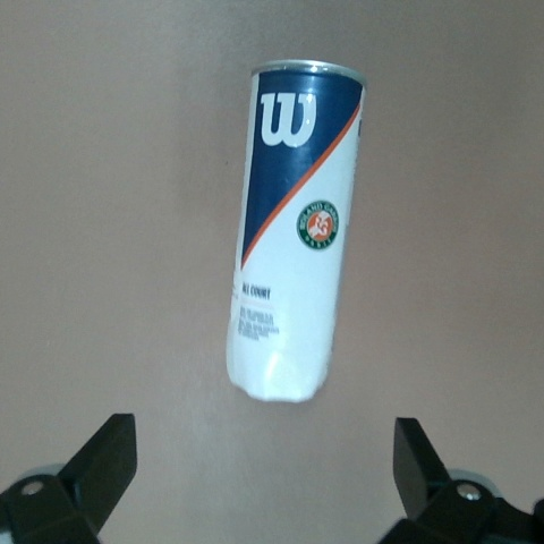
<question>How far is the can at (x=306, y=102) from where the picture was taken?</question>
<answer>Maybe 25.5 centimeters.</answer>
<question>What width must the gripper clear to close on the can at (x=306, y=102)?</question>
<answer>I'd put it at 6.8 centimeters.</answer>
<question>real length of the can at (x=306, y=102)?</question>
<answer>About 21.2 centimeters, I think.</answer>
